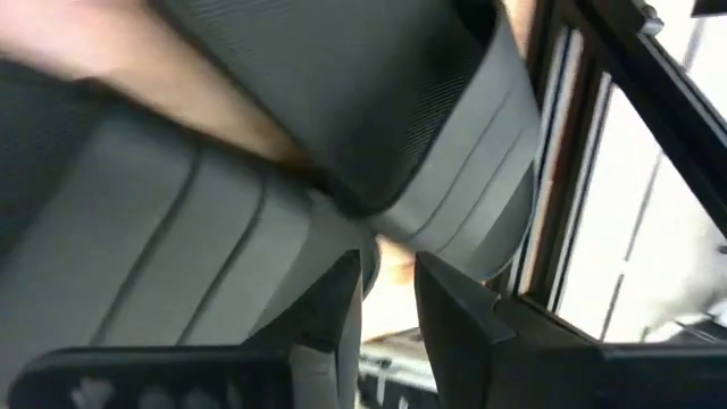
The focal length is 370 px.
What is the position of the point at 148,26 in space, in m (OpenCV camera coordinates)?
(-0.074, -0.061, 0.127)

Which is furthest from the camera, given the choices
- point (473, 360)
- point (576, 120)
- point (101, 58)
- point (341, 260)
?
point (576, 120)

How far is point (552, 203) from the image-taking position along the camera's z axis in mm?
260

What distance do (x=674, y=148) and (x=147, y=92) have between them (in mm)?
223

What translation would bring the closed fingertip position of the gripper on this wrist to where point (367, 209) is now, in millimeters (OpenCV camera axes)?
(-8, -15, 49)

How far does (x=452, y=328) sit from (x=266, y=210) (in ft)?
0.297

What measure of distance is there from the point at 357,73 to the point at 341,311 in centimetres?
12.1

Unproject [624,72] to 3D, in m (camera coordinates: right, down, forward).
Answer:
(0.129, -0.063, 0.180)

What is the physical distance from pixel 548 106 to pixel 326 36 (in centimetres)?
14.6

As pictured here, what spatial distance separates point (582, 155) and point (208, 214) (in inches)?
9.25

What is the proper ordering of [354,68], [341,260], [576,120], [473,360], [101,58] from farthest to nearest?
1. [576,120]
2. [354,68]
3. [101,58]
4. [341,260]
5. [473,360]

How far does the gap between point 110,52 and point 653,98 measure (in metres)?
0.226

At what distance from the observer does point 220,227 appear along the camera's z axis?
0.135 meters

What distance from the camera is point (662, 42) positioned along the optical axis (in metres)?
0.176

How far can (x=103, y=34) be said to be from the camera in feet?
0.403

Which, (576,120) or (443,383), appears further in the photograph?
(576,120)

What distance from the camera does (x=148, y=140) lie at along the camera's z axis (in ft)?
0.390

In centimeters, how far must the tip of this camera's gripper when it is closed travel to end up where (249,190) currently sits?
6.4

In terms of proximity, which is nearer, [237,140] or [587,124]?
[237,140]

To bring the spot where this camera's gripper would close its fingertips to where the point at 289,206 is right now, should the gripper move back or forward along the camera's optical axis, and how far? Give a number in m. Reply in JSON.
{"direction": "forward", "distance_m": 0.040}

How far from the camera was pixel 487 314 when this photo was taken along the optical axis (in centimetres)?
6.7

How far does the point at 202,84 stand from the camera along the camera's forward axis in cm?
14.1

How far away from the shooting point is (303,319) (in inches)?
2.61

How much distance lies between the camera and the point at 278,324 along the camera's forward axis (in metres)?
0.065

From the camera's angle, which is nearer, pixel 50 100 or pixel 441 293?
pixel 441 293

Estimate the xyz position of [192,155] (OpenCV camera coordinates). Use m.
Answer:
(-0.058, -0.016, 0.126)

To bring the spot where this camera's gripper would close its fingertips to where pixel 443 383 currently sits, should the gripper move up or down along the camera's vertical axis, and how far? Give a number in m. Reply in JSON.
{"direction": "down", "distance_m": 0.022}
